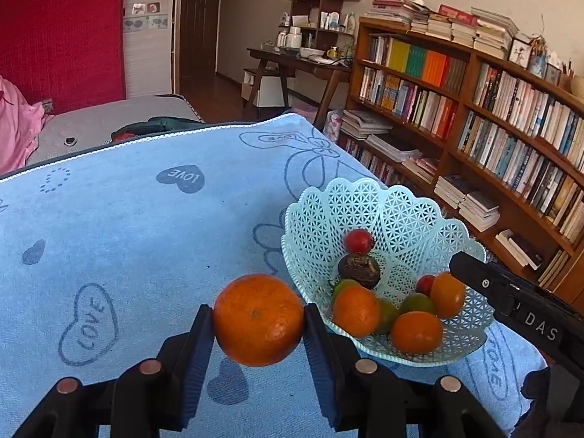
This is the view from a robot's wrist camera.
Of the two, the mandarin and the lattice basket, which is closest to the camera?
mandarin
Edge to edge, how wide is the mandarin (m)? Just the number.
0.035
How far would I have to move to get from the lattice basket at column 397, row 210 to the blue towel at column 98, row 234 in a straight line (m)? Just the number.
0.335
Can you tell how far the blue towel is from the camera (m)? Just the number.
0.281
